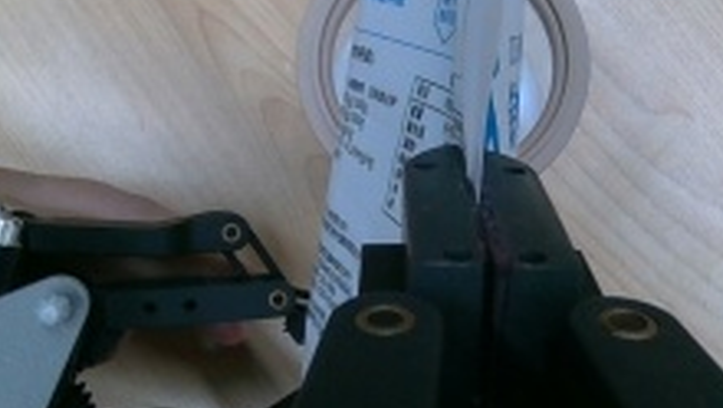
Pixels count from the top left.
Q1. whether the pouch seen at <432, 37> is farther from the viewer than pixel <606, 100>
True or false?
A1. False

